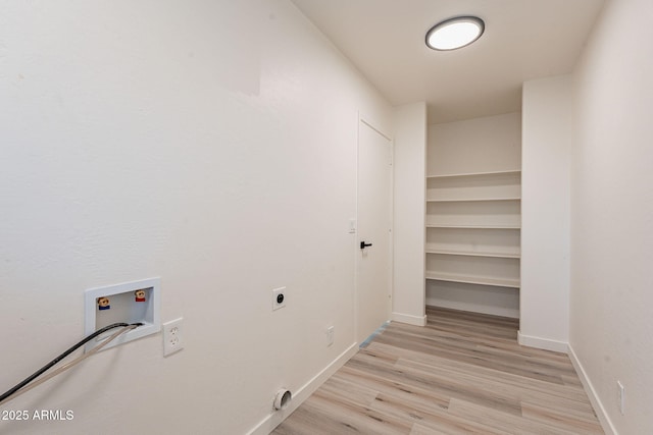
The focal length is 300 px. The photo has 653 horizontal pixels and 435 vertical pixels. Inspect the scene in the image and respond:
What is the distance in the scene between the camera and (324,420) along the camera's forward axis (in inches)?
71.1

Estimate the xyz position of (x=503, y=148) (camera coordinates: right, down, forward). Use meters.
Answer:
(2.23, -0.88, 3.77)

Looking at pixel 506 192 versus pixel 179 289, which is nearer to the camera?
pixel 179 289

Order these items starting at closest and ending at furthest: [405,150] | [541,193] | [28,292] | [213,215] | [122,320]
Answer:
[28,292], [122,320], [213,215], [541,193], [405,150]

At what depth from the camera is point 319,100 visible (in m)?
2.11

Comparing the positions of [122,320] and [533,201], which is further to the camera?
[533,201]

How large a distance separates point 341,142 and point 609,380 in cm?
223

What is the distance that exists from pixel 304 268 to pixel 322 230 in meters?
0.33

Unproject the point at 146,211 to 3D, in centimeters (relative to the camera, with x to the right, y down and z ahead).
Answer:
(-66, -2, 110)

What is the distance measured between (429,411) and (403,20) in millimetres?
2552

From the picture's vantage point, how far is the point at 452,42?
218 cm

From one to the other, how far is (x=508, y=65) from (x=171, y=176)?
282cm

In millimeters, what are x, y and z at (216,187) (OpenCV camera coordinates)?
(-500, -135, 1362)

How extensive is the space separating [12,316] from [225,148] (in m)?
0.92

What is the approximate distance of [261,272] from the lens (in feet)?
5.28

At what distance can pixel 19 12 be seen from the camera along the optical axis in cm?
81

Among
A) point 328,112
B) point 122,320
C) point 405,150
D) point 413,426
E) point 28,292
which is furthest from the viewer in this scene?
point 405,150

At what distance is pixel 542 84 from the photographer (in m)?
2.81

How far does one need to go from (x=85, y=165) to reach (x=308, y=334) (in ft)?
5.19

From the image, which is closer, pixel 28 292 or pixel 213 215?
pixel 28 292

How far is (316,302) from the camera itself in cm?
210

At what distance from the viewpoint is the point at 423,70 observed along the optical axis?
2.67 m

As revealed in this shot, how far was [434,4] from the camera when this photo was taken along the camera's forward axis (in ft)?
6.04
